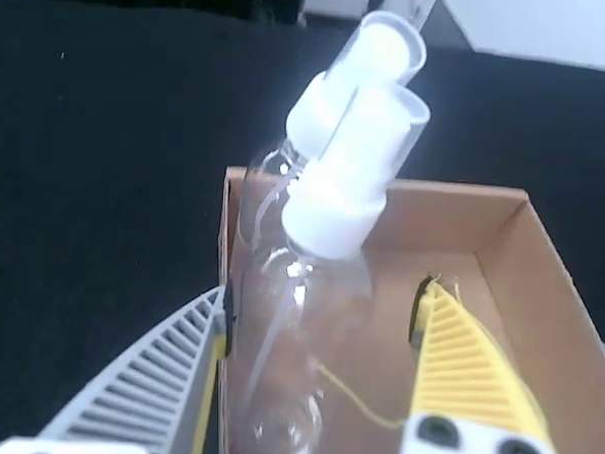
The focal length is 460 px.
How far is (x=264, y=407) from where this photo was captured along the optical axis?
0.658 feet

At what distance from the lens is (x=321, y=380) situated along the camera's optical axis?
21.3 centimetres

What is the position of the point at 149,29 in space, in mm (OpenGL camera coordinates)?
(-117, 151, -351)

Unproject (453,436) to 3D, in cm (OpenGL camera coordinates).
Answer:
(2.4, -3.4, -7.6)

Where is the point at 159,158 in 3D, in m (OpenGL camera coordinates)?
(-0.085, 0.040, -0.271)

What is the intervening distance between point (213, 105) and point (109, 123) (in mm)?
70

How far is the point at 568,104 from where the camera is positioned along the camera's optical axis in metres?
0.412

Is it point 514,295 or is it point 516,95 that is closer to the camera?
point 514,295

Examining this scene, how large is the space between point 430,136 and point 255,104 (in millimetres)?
130

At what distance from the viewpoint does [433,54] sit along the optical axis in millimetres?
415

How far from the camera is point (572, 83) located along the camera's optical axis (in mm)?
434

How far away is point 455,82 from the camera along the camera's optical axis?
1.293 feet

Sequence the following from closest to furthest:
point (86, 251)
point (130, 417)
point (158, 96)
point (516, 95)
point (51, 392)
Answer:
point (130, 417) < point (51, 392) < point (86, 251) < point (158, 96) < point (516, 95)

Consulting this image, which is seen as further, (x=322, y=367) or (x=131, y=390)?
(x=322, y=367)

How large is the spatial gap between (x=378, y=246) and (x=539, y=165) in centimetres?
17.2

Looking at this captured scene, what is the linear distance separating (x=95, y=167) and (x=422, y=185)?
0.177m

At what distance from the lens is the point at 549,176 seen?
34.4cm

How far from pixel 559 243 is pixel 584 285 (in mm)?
31

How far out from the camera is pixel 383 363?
0.225 m

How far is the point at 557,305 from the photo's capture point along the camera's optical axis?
0.221 meters

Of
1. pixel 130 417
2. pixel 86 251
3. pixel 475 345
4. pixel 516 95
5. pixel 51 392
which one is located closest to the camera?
pixel 130 417

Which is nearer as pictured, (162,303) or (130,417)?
(130,417)

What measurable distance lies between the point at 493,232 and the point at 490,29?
40.34 inches
